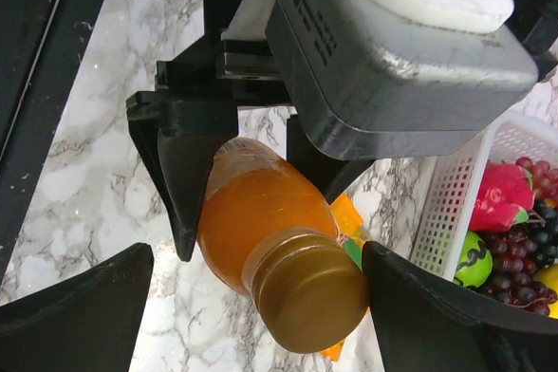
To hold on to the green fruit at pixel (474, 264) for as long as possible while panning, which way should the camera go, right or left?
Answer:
right
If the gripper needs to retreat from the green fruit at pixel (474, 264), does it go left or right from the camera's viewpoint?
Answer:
left
